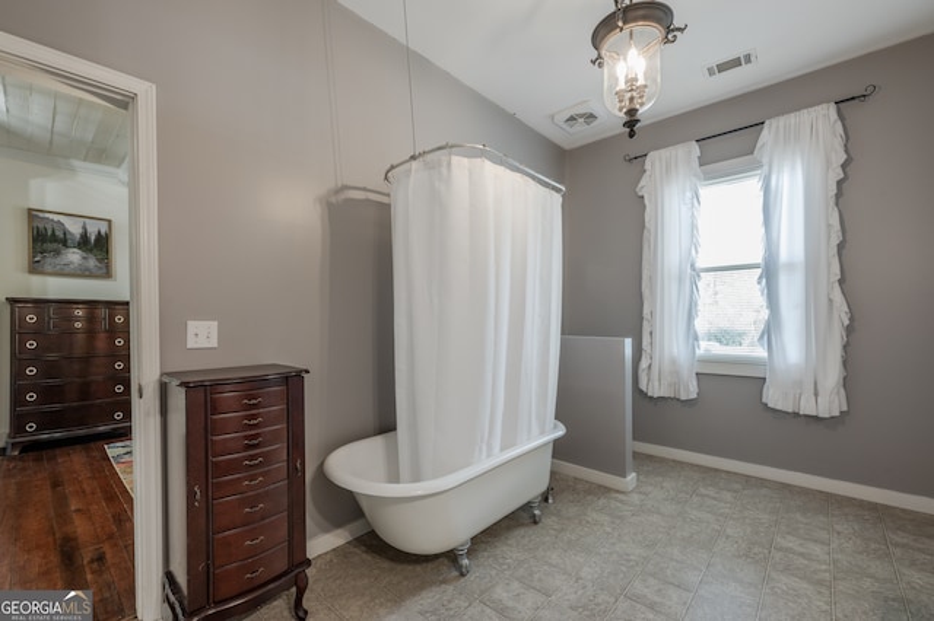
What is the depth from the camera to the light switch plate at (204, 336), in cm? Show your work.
Edge pixels: (186, 334), (218, 334)
Physical span across the view ≈ 13.0 cm
Apparent span = 218 - 186 = 32 px
Focal length ≈ 380 px
Distance from the camera = focal length × physical span / apparent span = 380 × 13.0 / 32 = 154.4 cm
